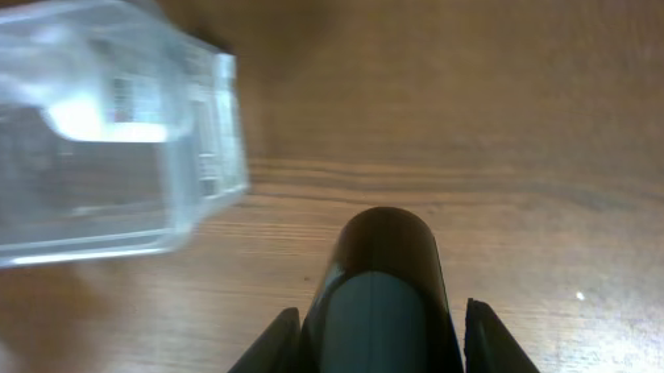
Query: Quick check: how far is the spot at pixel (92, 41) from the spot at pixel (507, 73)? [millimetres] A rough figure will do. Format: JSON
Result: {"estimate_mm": 234}
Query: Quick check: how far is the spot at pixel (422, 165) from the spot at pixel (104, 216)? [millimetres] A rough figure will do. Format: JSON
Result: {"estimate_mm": 254}
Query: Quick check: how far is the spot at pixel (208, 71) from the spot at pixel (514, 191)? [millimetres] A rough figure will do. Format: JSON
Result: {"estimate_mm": 220}
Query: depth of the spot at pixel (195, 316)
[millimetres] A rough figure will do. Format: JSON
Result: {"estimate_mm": 346}
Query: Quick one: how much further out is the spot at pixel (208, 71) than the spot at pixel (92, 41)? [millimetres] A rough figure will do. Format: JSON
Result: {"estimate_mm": 76}
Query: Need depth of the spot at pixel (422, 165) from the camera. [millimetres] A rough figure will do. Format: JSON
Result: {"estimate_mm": 283}
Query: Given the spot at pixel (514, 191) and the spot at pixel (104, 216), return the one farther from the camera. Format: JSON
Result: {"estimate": "spot at pixel (104, 216)"}
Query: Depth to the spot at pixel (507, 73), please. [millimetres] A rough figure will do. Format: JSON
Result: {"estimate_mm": 261}
